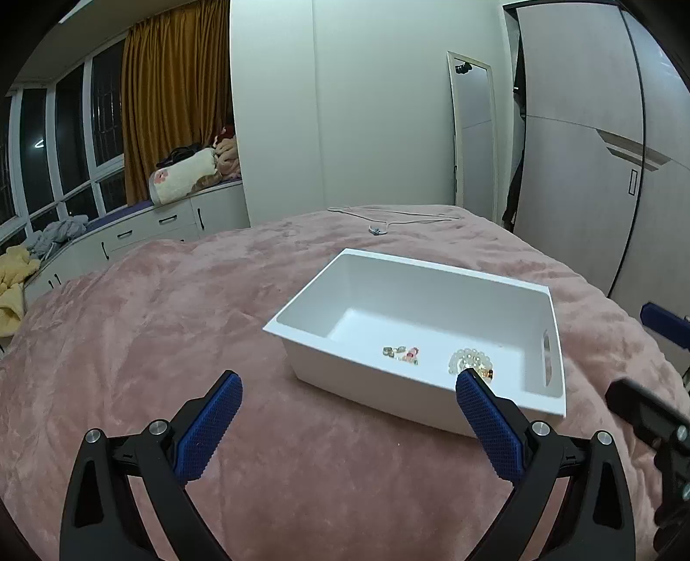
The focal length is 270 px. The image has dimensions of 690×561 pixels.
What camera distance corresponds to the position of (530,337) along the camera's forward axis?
11.08 inches

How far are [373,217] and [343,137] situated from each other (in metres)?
0.712

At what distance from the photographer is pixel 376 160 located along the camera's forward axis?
1.298 metres

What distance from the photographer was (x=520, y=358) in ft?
0.963

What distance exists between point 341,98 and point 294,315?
1217 millimetres

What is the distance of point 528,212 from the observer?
1.504m

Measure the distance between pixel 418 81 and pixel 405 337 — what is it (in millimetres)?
1445

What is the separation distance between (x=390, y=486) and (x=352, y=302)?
27.3 cm

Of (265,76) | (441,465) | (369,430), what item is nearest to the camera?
(441,465)

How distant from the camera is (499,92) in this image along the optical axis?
4.100 feet

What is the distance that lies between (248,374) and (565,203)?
5.970ft

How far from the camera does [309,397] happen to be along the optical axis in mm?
282

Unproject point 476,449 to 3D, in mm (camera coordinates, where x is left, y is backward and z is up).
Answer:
(-134, -206, -169)

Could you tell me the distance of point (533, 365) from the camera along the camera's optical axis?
0.810 ft

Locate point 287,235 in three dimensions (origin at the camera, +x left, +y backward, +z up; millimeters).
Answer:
(146, -656, 114)

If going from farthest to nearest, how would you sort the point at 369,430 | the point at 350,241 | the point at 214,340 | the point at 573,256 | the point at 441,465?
the point at 573,256 > the point at 350,241 > the point at 214,340 > the point at 369,430 > the point at 441,465

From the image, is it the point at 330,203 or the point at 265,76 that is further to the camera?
the point at 330,203

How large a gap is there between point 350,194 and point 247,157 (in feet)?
1.836

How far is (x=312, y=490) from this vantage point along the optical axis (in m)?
0.187

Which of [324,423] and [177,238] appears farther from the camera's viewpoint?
[177,238]

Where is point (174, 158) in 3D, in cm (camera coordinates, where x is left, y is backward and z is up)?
(101.4, -123.0, 74.5)

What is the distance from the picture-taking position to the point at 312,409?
0.880ft

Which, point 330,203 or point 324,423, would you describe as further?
point 330,203
